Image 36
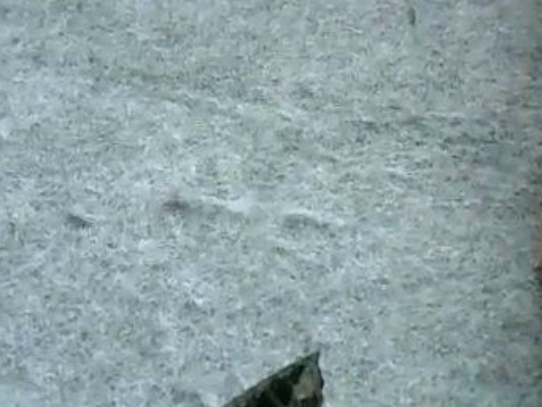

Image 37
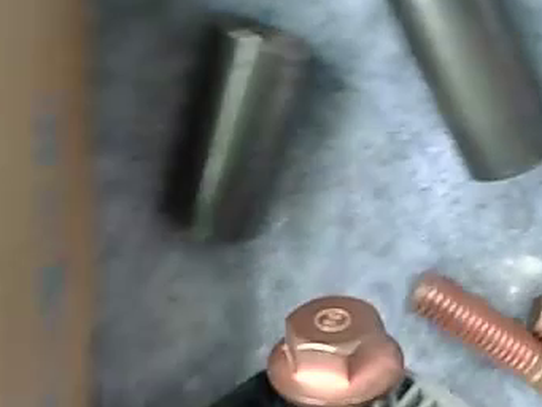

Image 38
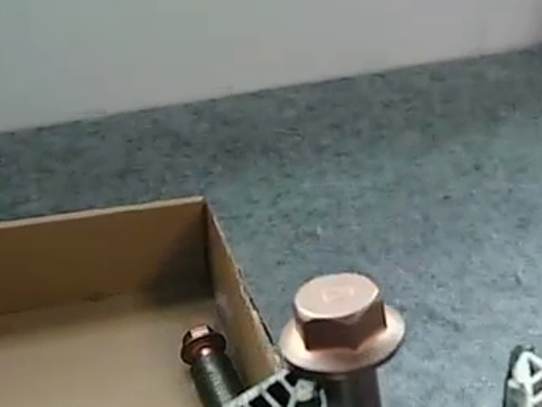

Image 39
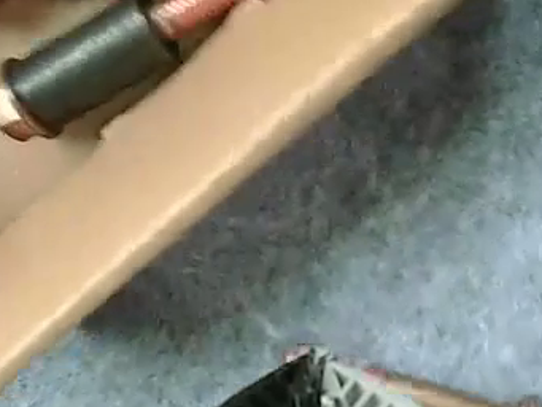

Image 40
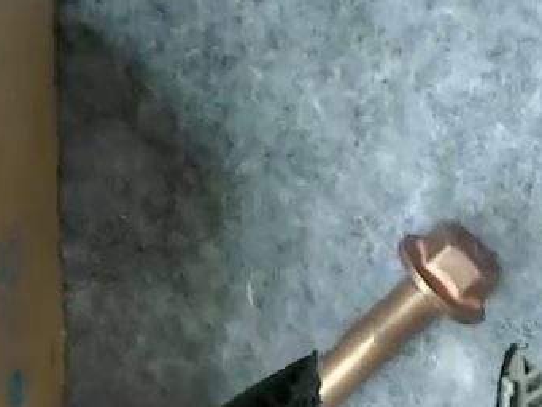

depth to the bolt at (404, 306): 13 cm
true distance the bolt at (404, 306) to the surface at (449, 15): 5 cm
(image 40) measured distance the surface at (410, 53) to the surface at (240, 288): 5 cm
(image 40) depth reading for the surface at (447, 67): 12 cm
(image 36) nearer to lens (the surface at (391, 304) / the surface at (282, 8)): the surface at (391, 304)
